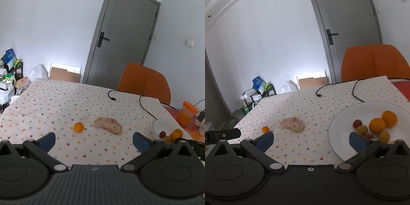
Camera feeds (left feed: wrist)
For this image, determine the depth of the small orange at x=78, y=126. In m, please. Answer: 0.28 m.
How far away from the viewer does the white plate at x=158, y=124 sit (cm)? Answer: I'd estimate 38 cm.
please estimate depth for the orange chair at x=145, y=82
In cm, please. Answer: Roughly 87 cm.
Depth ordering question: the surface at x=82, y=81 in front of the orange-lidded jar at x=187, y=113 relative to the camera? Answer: No
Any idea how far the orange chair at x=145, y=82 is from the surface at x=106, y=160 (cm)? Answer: Looks like 76 cm.
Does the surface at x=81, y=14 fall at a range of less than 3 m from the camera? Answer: Yes
